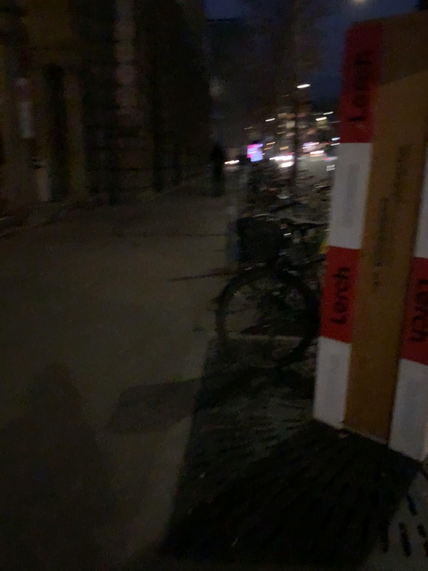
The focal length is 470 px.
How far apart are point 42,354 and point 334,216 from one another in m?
2.19

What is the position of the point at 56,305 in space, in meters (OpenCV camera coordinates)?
(-1.42, 0.24, 4.27)

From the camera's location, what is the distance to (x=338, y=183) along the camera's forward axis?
91.9 inches

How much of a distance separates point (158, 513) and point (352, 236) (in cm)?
155

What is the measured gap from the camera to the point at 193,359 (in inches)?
131

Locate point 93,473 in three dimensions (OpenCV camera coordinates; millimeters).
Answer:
(-541, 877, 2139)

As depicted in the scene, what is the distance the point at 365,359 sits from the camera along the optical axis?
2.42m

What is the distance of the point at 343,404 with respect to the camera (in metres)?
2.55

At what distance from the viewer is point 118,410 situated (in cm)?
265

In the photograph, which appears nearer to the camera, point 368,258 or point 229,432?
point 368,258

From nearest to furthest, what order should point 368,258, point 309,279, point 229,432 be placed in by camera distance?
point 368,258
point 229,432
point 309,279

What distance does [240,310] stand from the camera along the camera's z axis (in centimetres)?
425

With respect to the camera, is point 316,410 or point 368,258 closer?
point 368,258

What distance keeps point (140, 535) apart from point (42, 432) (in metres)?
0.87

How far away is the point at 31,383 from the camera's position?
2.90m

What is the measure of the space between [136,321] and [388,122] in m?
2.56

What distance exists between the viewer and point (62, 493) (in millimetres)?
2012

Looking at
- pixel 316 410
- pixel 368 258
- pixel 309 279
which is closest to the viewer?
pixel 368 258

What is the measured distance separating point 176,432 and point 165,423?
96mm

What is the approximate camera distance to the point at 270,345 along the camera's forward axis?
3422mm

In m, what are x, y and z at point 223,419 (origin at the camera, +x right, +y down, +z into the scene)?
(0.05, 0.78, 2.63)

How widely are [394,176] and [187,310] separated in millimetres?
2457
